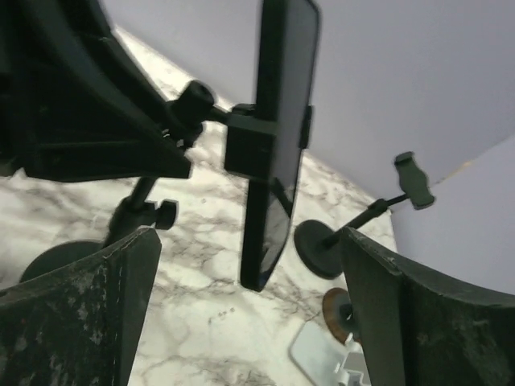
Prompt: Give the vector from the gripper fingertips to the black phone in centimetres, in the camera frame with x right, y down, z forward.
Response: (1.8, -8.8, -2.5)

